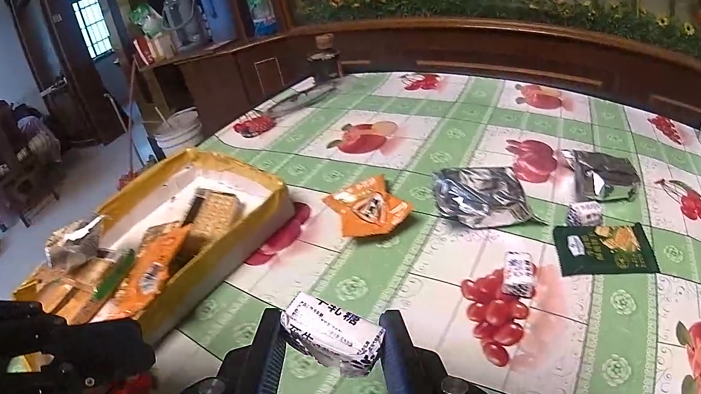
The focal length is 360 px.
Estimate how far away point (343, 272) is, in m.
0.279
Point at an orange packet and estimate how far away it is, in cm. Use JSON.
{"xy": [367, 207], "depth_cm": 31.2}
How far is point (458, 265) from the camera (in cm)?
25.7
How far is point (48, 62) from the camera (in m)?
3.124
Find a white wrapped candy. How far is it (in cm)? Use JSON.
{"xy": [333, 339], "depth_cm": 10.6}
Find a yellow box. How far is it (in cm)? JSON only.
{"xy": [227, 248], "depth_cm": 28.4}
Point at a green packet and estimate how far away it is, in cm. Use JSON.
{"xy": [604, 248], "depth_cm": 22.1}
